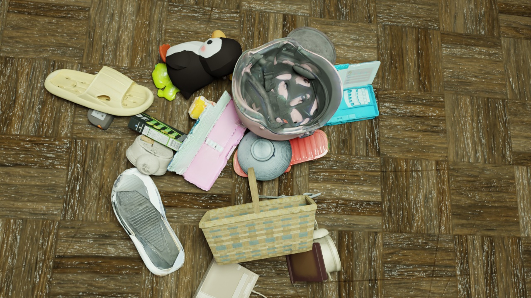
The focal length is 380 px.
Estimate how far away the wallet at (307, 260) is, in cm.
90.5
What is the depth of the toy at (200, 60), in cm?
92.8
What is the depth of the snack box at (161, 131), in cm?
93.0
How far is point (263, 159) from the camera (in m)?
0.890
